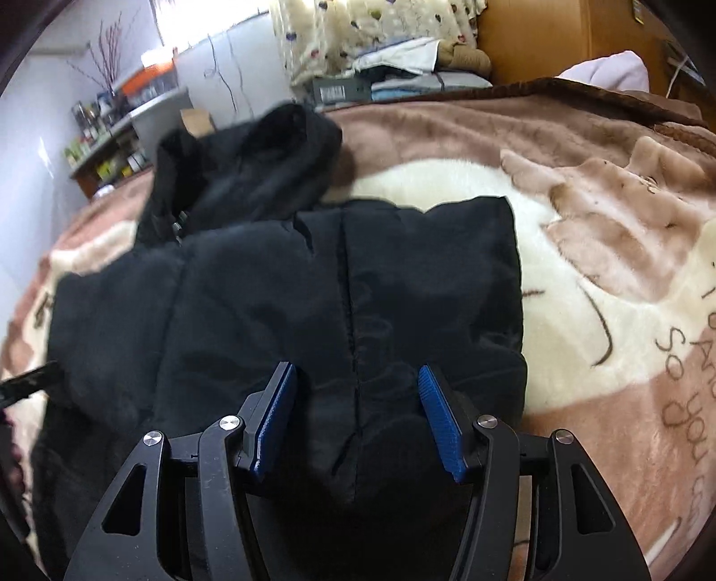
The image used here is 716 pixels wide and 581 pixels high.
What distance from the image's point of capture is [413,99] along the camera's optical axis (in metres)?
0.44

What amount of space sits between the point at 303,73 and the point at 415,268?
122.5 centimetres

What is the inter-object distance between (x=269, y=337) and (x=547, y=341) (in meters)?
0.16

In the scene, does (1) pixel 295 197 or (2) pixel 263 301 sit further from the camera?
(1) pixel 295 197

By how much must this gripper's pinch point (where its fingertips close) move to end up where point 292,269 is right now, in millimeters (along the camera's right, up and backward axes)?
(-33, 53, -10)

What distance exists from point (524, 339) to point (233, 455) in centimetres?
16.6

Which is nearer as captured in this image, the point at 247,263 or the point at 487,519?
the point at 487,519

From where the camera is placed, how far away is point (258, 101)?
1062 mm

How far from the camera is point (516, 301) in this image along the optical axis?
123 millimetres

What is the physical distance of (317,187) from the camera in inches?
9.32

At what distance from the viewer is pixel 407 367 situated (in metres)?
0.12

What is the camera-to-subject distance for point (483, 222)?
0.14m

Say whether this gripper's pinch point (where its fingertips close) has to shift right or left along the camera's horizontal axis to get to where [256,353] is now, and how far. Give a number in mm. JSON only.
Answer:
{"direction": "left", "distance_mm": 47}

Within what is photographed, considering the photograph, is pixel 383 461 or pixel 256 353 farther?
pixel 256 353

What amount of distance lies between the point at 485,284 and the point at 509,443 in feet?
0.27

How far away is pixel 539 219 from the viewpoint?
215mm

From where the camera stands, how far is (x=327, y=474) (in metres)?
0.09

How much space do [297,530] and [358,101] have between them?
3.696 ft

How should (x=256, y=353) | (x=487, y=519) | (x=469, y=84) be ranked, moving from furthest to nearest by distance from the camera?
(x=469, y=84) → (x=256, y=353) → (x=487, y=519)

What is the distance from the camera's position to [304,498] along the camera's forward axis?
86mm

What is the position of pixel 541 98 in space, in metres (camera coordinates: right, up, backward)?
(0.369, 0.405, -0.343)

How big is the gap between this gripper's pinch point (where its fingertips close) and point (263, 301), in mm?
60

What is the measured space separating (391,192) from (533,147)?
27.0 centimetres

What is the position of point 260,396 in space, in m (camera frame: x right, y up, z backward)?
(-0.034, -0.033, -0.090)

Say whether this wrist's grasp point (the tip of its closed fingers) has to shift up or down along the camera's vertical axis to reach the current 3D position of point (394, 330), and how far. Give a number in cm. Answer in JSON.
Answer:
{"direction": "up", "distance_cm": 2.4}

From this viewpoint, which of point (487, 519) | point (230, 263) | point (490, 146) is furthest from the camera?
point (490, 146)

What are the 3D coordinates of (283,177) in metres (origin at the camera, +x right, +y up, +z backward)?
(-0.066, 0.114, -0.230)
